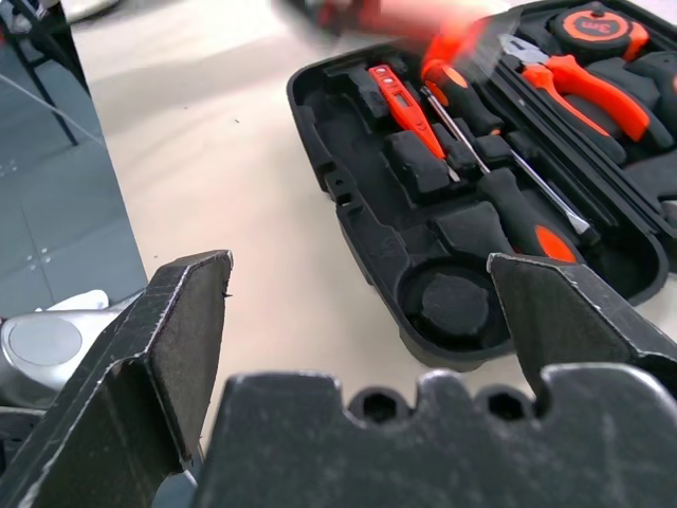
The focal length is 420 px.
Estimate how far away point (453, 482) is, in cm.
4.1
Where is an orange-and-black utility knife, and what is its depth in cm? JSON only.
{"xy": [557, 76], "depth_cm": 29.1}
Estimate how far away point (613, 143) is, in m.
0.248
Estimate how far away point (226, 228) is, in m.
0.264
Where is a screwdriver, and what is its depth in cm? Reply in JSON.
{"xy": [530, 232], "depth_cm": 21.8}
